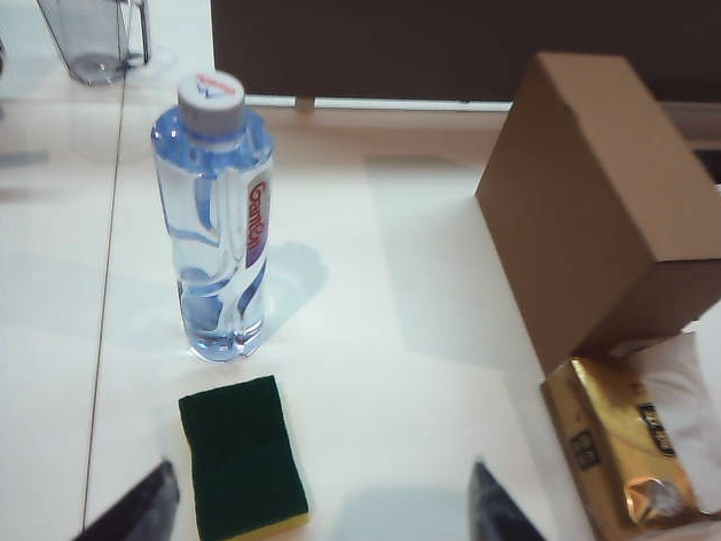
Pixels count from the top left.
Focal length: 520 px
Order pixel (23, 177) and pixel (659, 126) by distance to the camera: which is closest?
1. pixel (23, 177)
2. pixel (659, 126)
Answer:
2
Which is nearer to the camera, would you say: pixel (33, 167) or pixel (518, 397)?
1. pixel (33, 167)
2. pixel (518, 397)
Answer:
2
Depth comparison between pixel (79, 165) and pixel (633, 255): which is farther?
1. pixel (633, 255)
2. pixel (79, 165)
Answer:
2
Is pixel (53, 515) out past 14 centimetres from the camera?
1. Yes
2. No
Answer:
1
